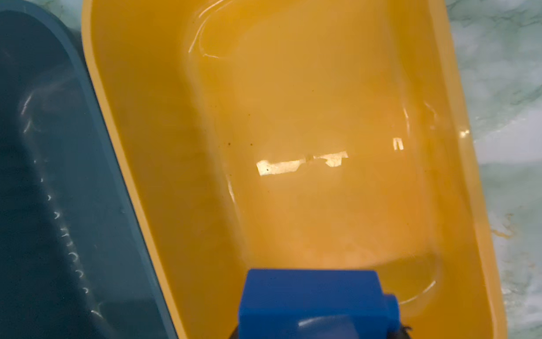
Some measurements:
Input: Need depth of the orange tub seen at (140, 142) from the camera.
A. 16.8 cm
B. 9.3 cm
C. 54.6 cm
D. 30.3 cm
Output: A
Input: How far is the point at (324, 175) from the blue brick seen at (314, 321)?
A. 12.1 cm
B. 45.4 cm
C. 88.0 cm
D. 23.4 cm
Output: A
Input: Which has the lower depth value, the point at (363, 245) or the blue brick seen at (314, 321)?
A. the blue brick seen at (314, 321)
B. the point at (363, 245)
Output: A
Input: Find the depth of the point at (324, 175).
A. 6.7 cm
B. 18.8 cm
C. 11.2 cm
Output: B
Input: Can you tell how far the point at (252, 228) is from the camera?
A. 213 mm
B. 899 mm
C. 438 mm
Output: A
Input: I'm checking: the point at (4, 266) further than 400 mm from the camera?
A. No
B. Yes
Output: A
